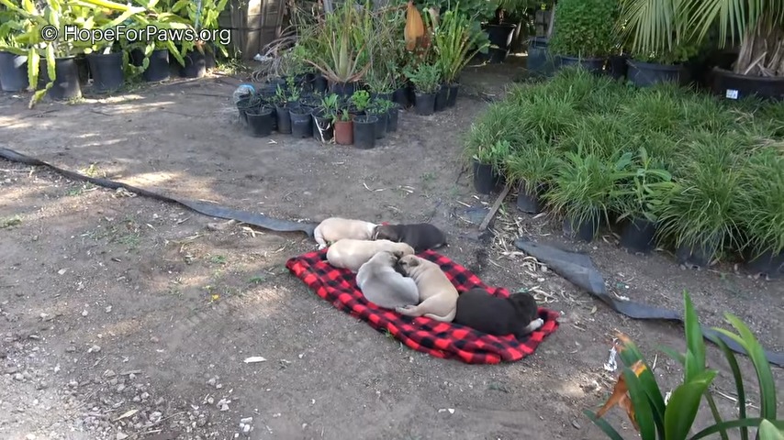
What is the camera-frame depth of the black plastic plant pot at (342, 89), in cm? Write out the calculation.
Edges: (330, 89), (356, 89)
True span across the view ≈ 25.5 cm
Apparent span = 356 - 330 = 26 px
Focal length ≈ 590 px
Distance from the camera = focal length * true span / apparent span = 590 * 25.5 / 26 = 578.7 cm
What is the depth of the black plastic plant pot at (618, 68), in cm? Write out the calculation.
Edges: (617, 55), (617, 78)
True span across the view ≈ 24.1 cm
Apparent span = 78 - 55 = 23 px
Distance from the camera = focal length * true span / apparent span = 590 * 24.1 / 23 = 618.2 cm
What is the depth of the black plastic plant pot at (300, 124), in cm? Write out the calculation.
Edges: (300, 106), (300, 138)
True span across the view ≈ 27.7 cm
Apparent span = 138 - 106 = 32 px
Distance from the camera = focal length * true span / apparent span = 590 * 27.7 / 32 = 510.7 cm
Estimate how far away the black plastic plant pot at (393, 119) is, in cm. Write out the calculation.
Edges: (394, 103), (391, 132)
True span across the view ≈ 26.6 cm
Apparent span = sqrt((394 - 391)^2 + (132 - 103)^2) = 29 px
Distance from the camera = focal length * true span / apparent span = 590 * 26.6 / 29 = 541.2 cm
